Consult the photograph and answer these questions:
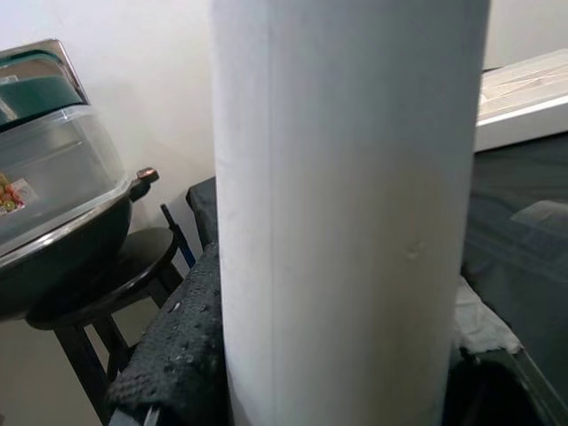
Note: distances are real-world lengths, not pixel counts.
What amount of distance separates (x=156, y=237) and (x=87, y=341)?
0.684 feet

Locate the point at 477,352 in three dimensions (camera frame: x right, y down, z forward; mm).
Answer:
(33, 24, 61)

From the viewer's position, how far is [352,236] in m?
0.06

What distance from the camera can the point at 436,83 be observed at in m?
0.05

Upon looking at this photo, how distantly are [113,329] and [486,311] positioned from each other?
2.736 ft

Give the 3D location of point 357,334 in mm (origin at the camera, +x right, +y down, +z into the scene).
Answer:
(12, 20, 59)

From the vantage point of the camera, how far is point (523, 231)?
260 mm

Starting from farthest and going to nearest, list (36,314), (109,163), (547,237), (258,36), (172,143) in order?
1. (172,143)
2. (109,163)
3. (36,314)
4. (547,237)
5. (258,36)

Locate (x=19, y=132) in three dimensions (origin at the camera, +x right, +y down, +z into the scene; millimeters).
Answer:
(-357, -108, 491)

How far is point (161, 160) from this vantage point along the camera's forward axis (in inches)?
32.33

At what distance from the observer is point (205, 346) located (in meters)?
0.06

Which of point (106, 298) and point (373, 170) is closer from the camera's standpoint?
point (373, 170)

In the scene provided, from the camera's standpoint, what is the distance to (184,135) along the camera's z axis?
2.719 feet

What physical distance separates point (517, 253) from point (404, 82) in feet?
0.80

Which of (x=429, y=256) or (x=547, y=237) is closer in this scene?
(x=429, y=256)

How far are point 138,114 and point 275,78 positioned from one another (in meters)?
0.83

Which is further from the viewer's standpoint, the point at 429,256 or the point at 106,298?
the point at 106,298

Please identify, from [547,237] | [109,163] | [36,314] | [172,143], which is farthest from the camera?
[172,143]

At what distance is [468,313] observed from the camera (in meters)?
0.07

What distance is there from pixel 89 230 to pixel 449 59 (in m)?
0.58

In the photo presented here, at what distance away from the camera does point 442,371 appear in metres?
0.06

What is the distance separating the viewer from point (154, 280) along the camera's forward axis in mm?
599
